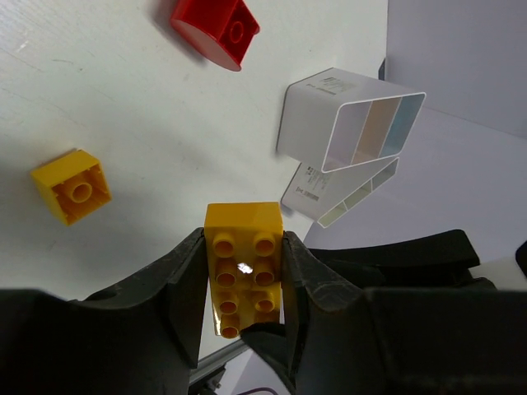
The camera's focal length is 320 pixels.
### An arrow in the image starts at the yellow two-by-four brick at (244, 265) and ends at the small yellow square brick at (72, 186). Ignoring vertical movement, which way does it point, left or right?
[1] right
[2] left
2

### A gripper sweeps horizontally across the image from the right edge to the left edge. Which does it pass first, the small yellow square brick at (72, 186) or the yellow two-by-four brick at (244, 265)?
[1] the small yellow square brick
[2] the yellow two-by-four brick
2

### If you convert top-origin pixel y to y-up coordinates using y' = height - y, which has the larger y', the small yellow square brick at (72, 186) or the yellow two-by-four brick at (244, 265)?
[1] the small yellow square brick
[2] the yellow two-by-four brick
1

